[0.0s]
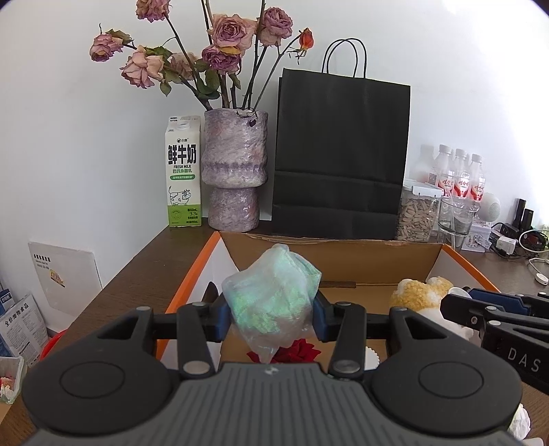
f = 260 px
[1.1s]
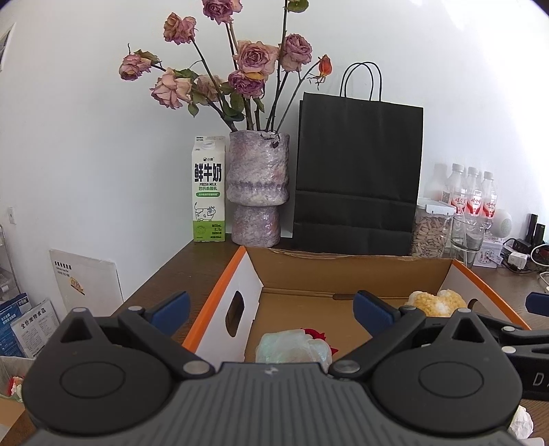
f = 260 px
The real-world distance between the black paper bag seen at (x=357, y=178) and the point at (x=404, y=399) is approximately 47.8 cm.
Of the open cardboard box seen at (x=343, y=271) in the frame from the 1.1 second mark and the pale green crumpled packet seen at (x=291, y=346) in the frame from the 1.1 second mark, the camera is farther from the open cardboard box.
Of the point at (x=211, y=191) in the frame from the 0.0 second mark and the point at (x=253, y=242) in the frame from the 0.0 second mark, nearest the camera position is the point at (x=253, y=242) in the frame from the 0.0 second mark.
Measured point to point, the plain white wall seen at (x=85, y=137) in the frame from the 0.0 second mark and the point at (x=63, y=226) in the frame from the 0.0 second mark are 32.6 cm apart.
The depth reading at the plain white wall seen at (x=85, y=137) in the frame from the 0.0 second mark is 55.4 cm.
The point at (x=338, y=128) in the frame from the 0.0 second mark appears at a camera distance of 43.9 cm.
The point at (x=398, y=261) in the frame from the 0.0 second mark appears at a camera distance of 33.1 cm.
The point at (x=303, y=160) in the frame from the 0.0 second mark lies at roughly 45.9 cm from the camera.
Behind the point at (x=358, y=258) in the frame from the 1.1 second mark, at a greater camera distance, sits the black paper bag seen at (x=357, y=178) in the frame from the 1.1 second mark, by 13.9 cm.
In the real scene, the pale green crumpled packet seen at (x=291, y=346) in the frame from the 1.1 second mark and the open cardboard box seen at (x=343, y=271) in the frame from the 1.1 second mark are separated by 20.0 cm, point to point.
